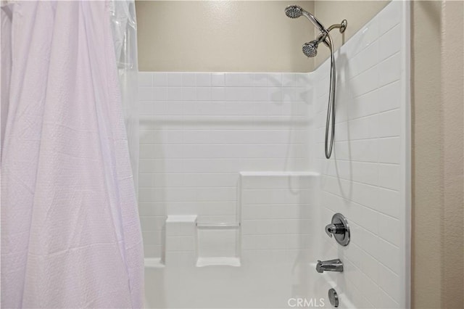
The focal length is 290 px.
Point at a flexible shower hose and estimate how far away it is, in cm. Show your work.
Position in the image: (330, 105)
Edges: (328, 157), (330, 35)
Size in the image = sqrt((330 - 328)**2 + (157 - 35)**2) = 122 px
Actual size ~ 66.0 cm
Depth = focal length * actual size / size in the image = 290 * 66.0 / 122 = 156.9 cm
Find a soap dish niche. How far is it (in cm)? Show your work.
Position in the image: (217, 244)
Edges: (214, 265), (221, 223)
Size in the image = sqrt((221 - 214)**2 + (265 - 223)**2) = 43 px
Actual size ~ 27.6 cm
Depth = focal length * actual size / size in the image = 290 * 27.6 / 43 = 186.1 cm
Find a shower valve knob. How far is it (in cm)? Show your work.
Position in the image: (338, 229)
Edges: (334, 215), (344, 245)
Size in the image = sqrt((344 - 334)**2 + (245 - 215)**2) = 32 px
Actual size ~ 16.0 cm
Depth = focal length * actual size / size in the image = 290 * 16.0 / 32 = 145.0 cm
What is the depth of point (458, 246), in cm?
93.5
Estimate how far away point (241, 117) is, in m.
1.857
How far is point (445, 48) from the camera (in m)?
0.937
